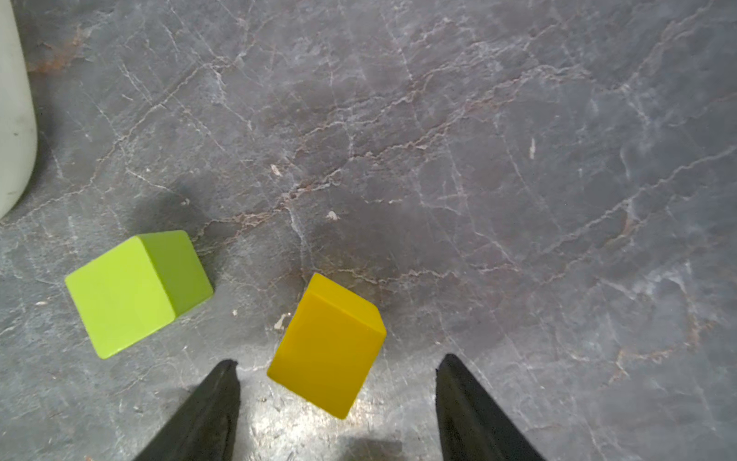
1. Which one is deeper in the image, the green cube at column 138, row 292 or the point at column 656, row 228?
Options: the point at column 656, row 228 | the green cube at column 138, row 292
the point at column 656, row 228
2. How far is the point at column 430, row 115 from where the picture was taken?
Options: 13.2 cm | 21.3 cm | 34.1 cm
13.2 cm
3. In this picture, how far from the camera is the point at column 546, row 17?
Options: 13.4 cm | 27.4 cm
13.4 cm
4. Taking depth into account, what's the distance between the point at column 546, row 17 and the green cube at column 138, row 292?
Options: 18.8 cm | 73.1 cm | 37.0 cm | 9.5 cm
18.8 cm
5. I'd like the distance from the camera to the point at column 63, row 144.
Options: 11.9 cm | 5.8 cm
11.9 cm
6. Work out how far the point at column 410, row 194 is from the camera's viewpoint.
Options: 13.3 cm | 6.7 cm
13.3 cm
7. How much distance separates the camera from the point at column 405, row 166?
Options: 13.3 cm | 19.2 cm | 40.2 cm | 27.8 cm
13.3 cm
